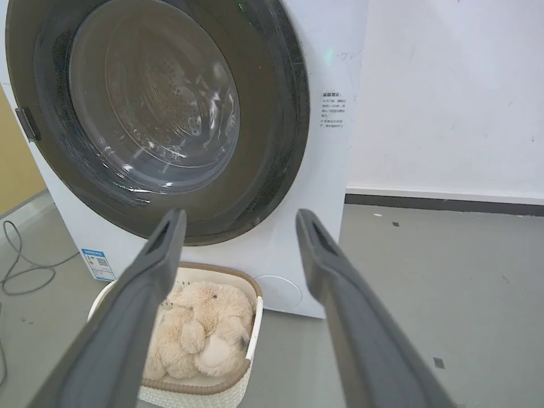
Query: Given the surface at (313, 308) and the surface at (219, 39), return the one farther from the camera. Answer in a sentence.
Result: Between the surface at (313, 308) and the surface at (219, 39), the more distant from the lens is the surface at (313, 308).
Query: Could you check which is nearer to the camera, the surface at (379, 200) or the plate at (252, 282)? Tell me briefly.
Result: I can't find the plate in this picture.
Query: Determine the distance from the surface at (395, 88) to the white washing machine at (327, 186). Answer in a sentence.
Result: The real-world distance between the surface at (395, 88) and the white washing machine at (327, 186) is approximately 55.7 cm.
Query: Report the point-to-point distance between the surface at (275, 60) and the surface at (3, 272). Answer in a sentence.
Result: Measured in 3D, the distance from the surface at (275, 60) to the surface at (3, 272) is 104.8 cm.
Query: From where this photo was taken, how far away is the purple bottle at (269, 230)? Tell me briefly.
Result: No purple bottle in view, so I can't say.
